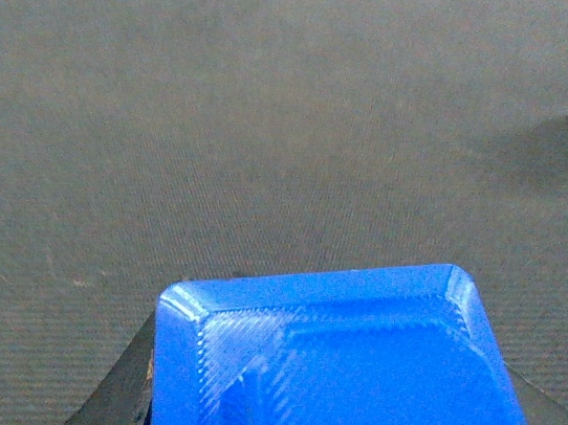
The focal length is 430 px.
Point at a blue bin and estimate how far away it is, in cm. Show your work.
Pixel: (376, 353)
Edge pixels: (155, 353), (499, 353)
Apparent size = 499 - 155 = 344 px
Real size ~ 5.1 cm
Depth = focal length * real size / apparent size = 430 * 5.1 / 344 = 6.4 cm
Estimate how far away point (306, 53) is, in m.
0.273
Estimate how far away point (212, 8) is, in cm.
31.2
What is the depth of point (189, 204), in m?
0.197
